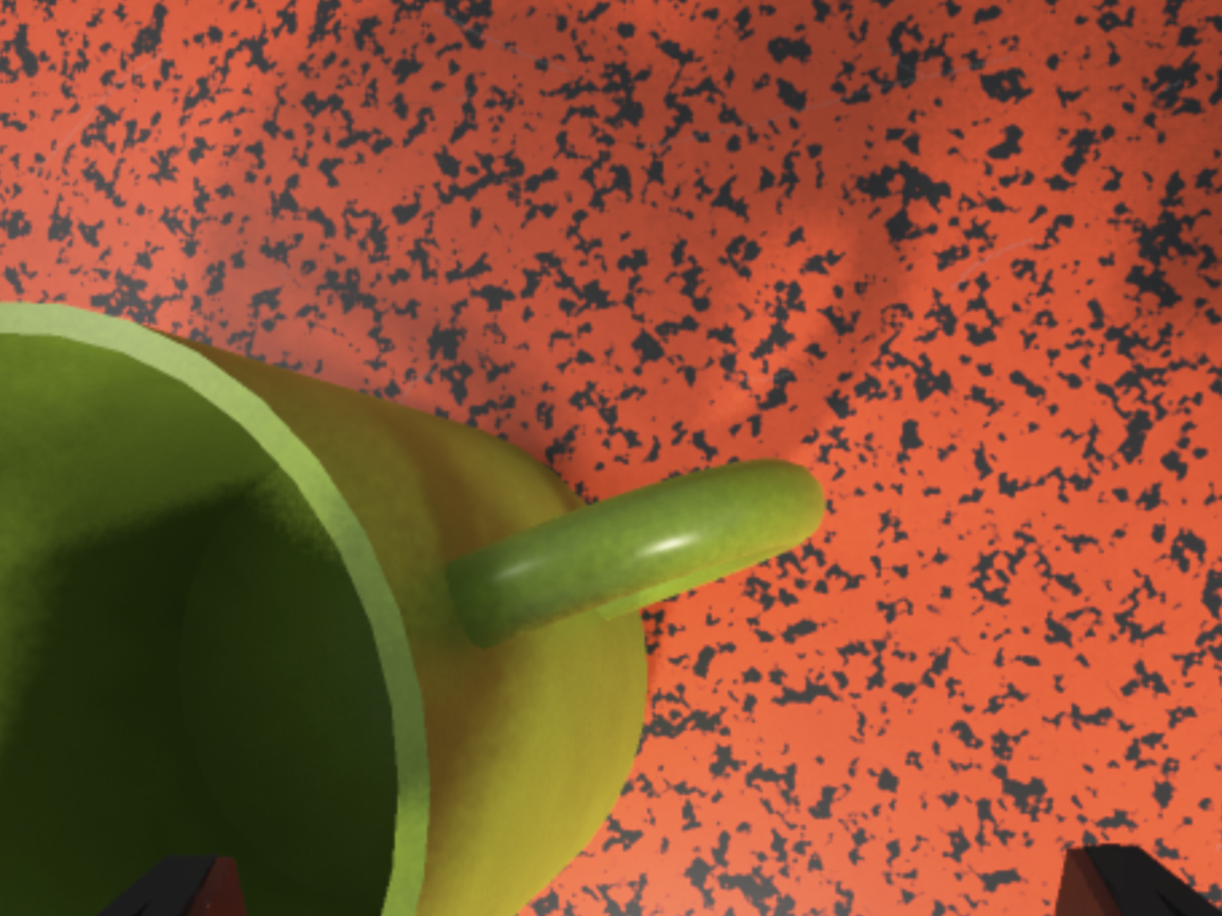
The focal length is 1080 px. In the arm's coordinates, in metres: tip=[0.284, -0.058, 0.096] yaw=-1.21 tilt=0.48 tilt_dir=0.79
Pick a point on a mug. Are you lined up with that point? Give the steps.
Mug: at (173, 686)
Spot straight below the gripper: (769, 719)
Gap right in the image ≈ -0.107 m
Gap up in the image ≈ 0.005 m
Image right, in the arm's axes = (cos(yaw), sin(yaw)) = (cos(-1.21), sin(-1.21)) = (0.353, -0.936)
Image up, in the arm's axes = (-sin(yaw), cos(yaw)) = (0.936, 0.353)
Move = gap right * image right + gap up * image up = -0.107 * (0.353, -0.936) + 0.005 * (0.936, 0.353) = (-0.033, 0.102) m
New position = tip + move = (0.284, -0.058) + (-0.033, 0.102) = (0.251, 0.044) m
Distance to move = sqrt((-0.033)^2 + 0.102^2) = 0.107 m
Lined up (within 0.02 m)? 0.107 >= 0.02, so no
